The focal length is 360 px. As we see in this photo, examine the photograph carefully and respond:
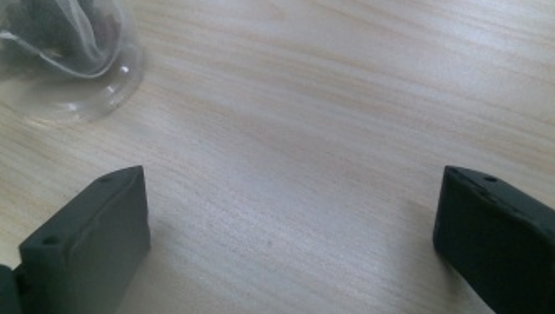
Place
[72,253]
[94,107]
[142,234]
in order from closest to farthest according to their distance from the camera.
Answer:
[72,253], [142,234], [94,107]

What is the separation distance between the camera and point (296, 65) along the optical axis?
0.480 feet

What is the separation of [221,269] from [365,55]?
0.328 feet

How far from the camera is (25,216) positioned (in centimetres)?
11.5

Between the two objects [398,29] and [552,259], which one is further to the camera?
[398,29]

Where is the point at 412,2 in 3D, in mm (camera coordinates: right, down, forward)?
(58, -67, 162)

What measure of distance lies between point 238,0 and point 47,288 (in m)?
0.141

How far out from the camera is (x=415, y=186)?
123mm

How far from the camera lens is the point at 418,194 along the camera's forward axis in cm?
12.2

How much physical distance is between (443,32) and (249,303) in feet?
0.433

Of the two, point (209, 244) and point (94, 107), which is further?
point (94, 107)

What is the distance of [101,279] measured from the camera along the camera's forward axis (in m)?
0.070

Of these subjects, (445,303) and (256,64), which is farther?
(256,64)

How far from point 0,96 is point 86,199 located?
9.4 cm

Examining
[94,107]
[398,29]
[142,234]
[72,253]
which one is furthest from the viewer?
[398,29]

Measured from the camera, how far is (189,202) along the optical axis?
0.119 m

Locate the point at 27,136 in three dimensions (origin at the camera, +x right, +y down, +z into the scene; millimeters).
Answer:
(-92, -8, 129)

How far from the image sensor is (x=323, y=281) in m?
0.108

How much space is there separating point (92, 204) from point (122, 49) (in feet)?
0.310

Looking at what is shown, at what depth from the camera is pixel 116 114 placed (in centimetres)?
13.4

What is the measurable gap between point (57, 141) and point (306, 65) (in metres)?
0.098

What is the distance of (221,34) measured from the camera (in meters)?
0.154

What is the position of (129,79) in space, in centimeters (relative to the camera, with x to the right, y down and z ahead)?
(-5.8, -3.1, 14.1)
